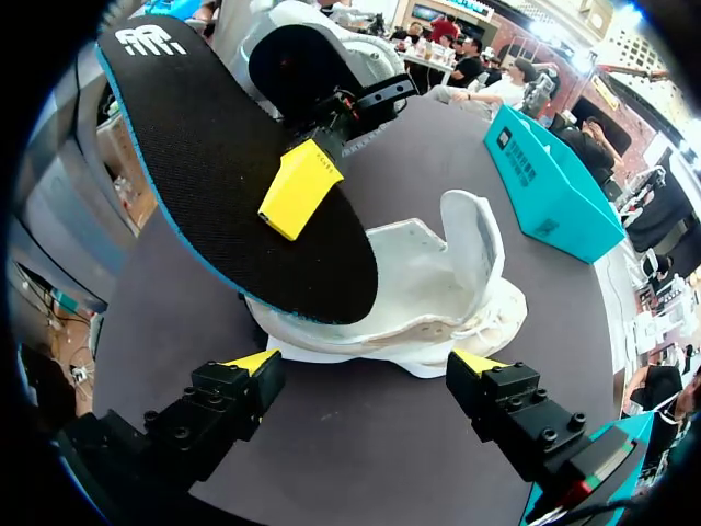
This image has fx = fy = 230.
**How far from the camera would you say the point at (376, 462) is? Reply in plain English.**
The camera sees the point at (376, 462) at a depth of 6.6 in.

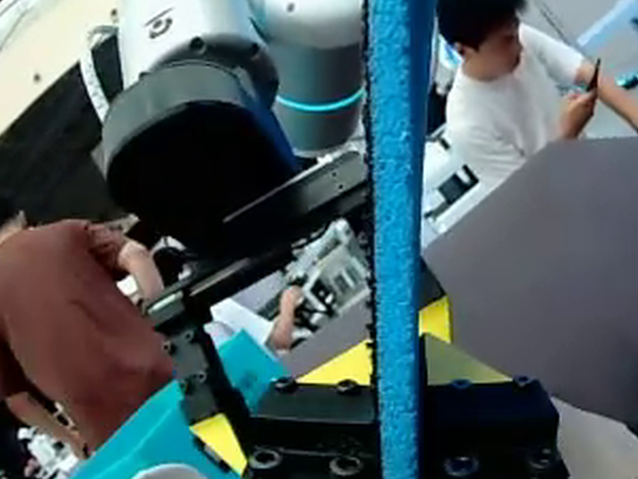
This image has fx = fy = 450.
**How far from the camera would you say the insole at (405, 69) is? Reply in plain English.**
The camera sees the insole at (405, 69) at a depth of 2.0 in.

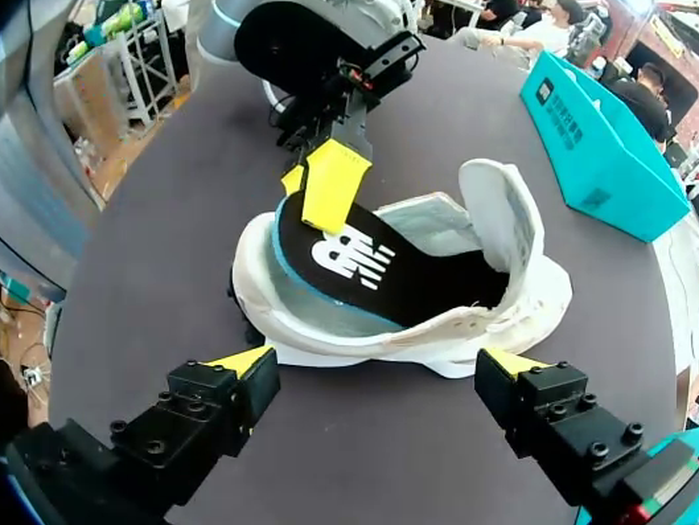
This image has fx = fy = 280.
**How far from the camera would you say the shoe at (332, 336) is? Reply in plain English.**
The camera sees the shoe at (332, 336) at a depth of 5.5 in.

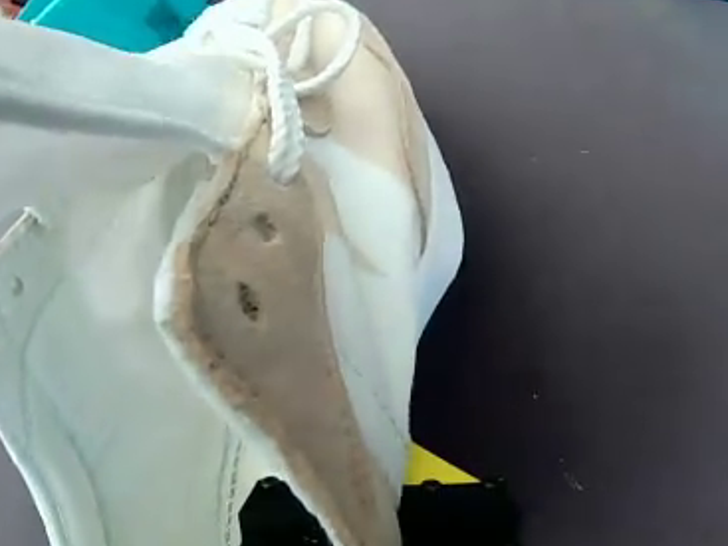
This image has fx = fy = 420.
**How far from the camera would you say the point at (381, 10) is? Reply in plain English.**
The camera sees the point at (381, 10) at a depth of 10.3 in.

